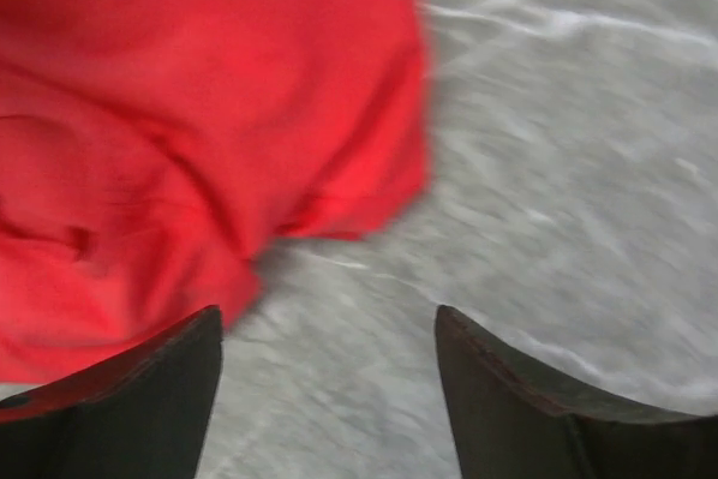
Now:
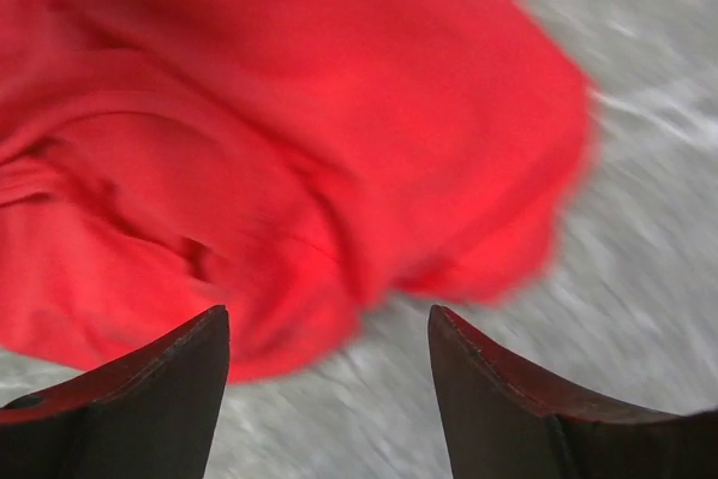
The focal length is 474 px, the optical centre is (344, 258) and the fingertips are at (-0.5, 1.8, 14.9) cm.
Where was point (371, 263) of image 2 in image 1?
[241, 211]
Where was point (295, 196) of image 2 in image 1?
[154, 162]
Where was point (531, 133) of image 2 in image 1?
[364, 52]
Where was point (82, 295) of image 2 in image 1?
out of view
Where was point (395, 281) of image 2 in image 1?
[279, 229]
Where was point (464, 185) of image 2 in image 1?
[312, 116]
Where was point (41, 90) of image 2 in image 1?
out of view
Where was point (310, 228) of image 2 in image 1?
[175, 190]
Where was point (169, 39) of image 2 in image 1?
[5, 38]
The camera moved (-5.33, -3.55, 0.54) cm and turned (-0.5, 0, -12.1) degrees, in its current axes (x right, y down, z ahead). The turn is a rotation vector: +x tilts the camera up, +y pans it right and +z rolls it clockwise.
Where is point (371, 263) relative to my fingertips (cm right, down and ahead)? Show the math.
Match in image 1: (241, 211)
Lens distortion: small
Without the rotation = (241, 211) rotated by (0.5, 0, 12.1) degrees = (253, 186)
Shift in x = 253 − 371 = -118 px
Pixels from centre = 253 − 344 = -91 px
Depth = (focal length × move right − pixels from centre × move ahead) ÷ shift = (474 × (-5.33) − (-91) × 0.54) ÷ (-118) = (-2526.42 − (-49.14)) ÷ (-118) = -2477.28 ÷ (-118) = 21.0 cm
Right of the camera = (x − centre x) × depth ÷ focal length = (371 − 344) × 21.0 ÷ 474 = 1.2 cm
Down from the camera = (y − centre y) × depth ÷ focal length = (263 − 258) × 21.0 ÷ 474 = 0.2 cm
Offset = (right, down, depth) − fingertips = (1.2, 0.2, 21.0) − (-0.5, 1.8, 14.9) = (1.7, -1.6, 6.1) cm
If I closed now, would that point be between the fingertips? no
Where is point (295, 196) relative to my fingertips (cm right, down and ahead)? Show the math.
Match in image 1: (154, 162)
Lens distortion: small
Without the rotation = (154, 162) rotated by (0.5, 0, 12.1) degrees = (178, 120)
Shift in x = 178 − 295 = -117 px
Pixels from centre = 178 − 344 = -166 px
Depth = (focal length × move right − pixels from centre × move ahead) ÷ shift = (474 × (-5.33) − (-166) × 0.54) ÷ (-117) = (-2526.42 − (-89.64)) ÷ (-117) = -2436.78 ÷ (-117) = 20.8 cm
Right of the camera = (x − centre x) × depth ÷ focal length = (295 − 344) × 20.8 ÷ 474 = -2.2 cm
Down from the camera = (y − centre y) × depth ÷ focal length = (196 − 258) × 20.8 ÷ 474 = -2.7 cm
Offset = (right, down, depth) − fingertips = (-2.2, -2.7, 20.8) − (-0.5, 1.8, 14.9) = (-1.7, -4.5, 5.9) cm
If I closed now, would that point be between the fingertips? no
